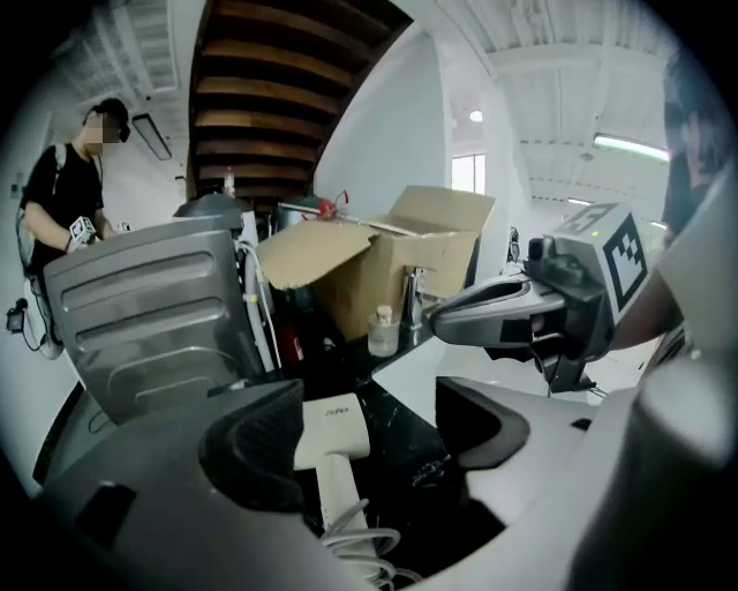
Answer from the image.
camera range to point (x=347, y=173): 58 in
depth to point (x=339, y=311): 26 in
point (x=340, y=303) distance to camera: 24 in
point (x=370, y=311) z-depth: 20 in
